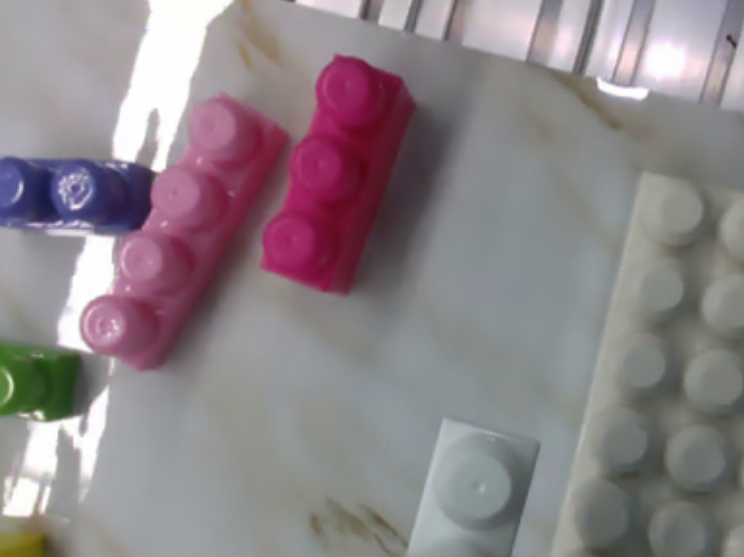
Physically, the magenta brick is about 89 millimetres in length.
The distance from the camera to the magenta brick comes out to 339 millimetres.
